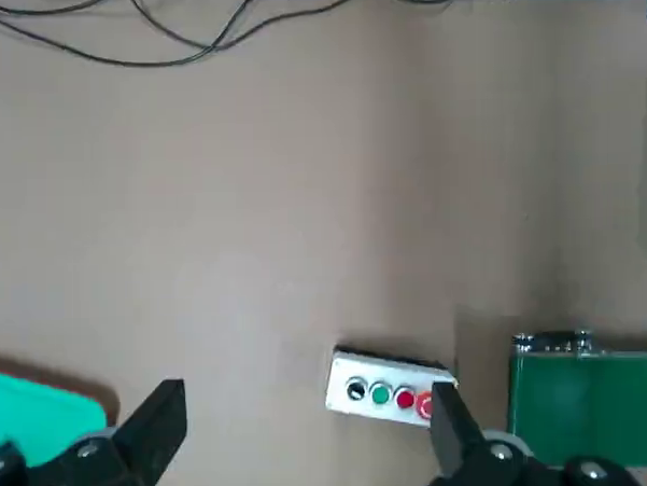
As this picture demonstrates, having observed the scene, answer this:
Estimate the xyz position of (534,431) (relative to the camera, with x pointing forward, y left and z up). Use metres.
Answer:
(0.554, -0.288, -0.258)

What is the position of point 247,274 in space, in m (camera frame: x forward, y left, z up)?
(0.624, 0.113, -0.047)

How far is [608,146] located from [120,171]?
0.729m

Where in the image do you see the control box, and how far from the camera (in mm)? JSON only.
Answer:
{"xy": [389, 391], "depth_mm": 546}

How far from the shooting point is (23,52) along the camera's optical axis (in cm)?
62.7

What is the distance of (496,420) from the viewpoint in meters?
0.618

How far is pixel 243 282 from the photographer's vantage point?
24.56 inches

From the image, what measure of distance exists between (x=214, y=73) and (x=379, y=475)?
65.1cm

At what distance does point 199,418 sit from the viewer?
0.626 m

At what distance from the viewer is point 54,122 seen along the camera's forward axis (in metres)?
0.627

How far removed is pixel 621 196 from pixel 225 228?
594 millimetres

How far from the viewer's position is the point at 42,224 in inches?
24.74

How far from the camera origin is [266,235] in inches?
24.51

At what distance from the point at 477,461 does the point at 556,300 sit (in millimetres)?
613

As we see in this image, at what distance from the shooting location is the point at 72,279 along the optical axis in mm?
628
